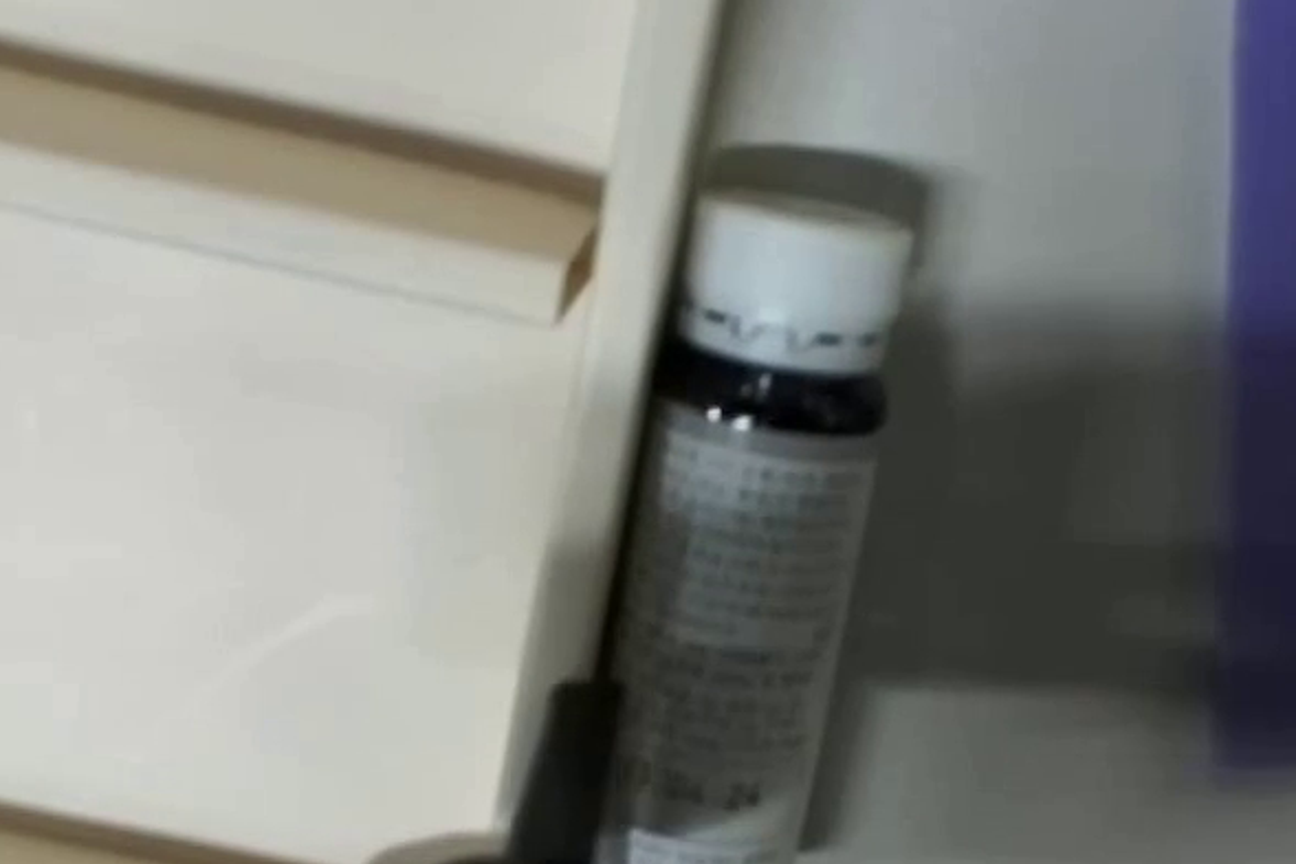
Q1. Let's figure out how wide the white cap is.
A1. 0.021 meters

